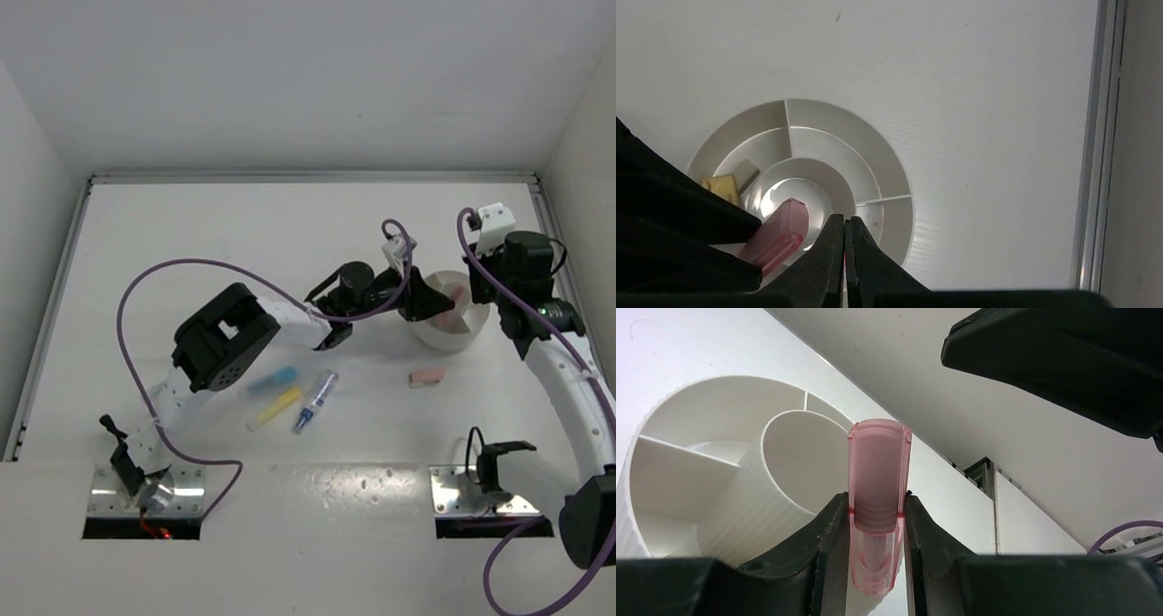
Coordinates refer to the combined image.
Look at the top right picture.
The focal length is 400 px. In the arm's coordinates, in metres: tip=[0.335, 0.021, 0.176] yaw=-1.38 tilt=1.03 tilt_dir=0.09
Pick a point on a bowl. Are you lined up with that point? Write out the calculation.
Bowl: pixel (855, 136)
Where the gripper would land, going straight down: (809, 230)
Error right in the picture ≈ 0.024 m
Error up in the picture ≈ 0.062 m
Picture right, in the arm's axes = (cos(yaw), sin(yaw)) = (cos(-1.38), sin(-1.38)) = (0.190, -0.982)
Picture up, in the arm's axes = (-sin(yaw), cos(yaw)) = (0.982, 0.190)
Move = error right × picture right + error up × picture up = 0.024 × (0.190, -0.982) + 0.062 × (0.982, 0.190) = (0.065, -0.012) m
Goal = tip + move = (0.335, 0.021) + (0.065, -0.012) = (0.400, 0.009) m
Distance to move = √(0.065² + (-0.012)²) = 0.066 m
Lined up (within 0.02 m)? 0.066 ≥ 0.02, so no
